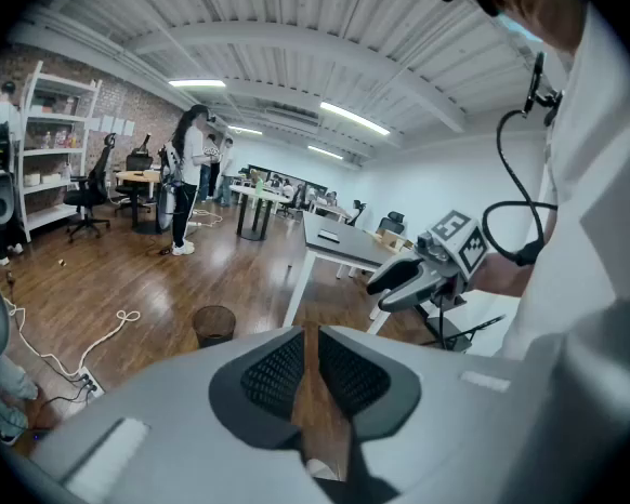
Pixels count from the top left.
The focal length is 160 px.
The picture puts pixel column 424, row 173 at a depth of 211 cm.
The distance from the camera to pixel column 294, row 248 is 252 cm.
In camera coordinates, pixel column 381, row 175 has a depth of 341 cm.
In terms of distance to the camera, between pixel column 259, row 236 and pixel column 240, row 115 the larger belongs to pixel column 240, row 115.
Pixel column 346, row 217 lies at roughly 374 cm from the camera.
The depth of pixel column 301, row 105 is 241 cm.
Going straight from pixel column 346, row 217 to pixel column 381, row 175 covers 128 cm.
